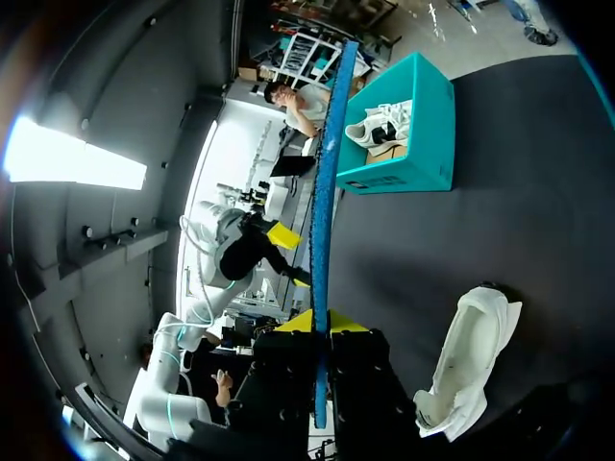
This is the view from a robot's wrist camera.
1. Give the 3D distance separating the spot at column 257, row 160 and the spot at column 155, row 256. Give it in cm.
342.0 cm
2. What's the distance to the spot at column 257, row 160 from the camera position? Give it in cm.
354.7 cm
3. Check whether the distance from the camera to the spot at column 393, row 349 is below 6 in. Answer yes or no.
no
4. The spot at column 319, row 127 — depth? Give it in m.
1.535 m
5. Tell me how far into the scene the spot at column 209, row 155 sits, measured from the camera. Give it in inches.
152.6 in
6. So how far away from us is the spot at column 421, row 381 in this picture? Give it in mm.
279 mm
